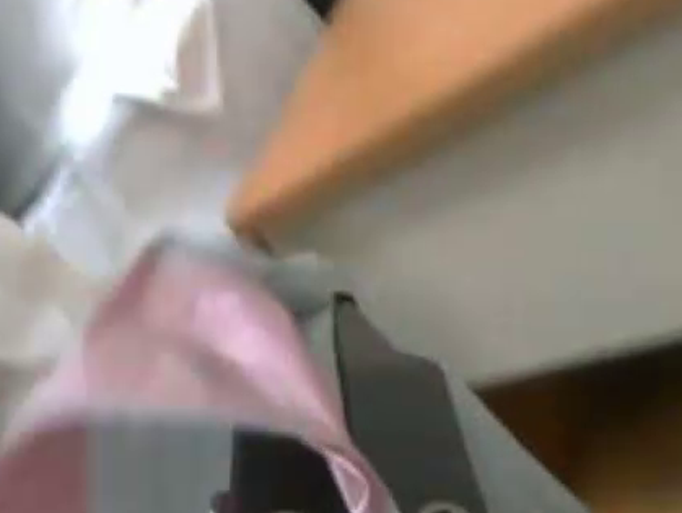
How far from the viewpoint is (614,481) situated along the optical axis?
698 mm

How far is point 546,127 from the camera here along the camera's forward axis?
0.398m

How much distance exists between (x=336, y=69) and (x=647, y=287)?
23.7 cm

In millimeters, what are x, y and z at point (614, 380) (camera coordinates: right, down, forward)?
(252, 87, 762)

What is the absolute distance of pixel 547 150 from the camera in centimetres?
40.6

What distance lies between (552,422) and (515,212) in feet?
1.115

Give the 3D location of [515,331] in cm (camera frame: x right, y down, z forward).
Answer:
(10.4, 3.4, 49.1)

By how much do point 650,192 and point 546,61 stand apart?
0.082 meters

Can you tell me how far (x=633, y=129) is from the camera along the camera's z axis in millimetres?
380

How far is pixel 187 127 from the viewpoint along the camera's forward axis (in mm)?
622

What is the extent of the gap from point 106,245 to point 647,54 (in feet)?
1.193

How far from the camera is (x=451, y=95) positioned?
1.280 ft

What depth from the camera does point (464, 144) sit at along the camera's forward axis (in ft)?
1.389

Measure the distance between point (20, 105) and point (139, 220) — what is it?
169 mm

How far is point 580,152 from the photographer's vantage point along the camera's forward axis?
1.306 ft

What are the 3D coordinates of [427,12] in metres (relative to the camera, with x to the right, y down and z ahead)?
(0.051, -0.110, 0.488)

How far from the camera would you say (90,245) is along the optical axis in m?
0.545

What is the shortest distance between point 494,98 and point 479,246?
9.8 cm
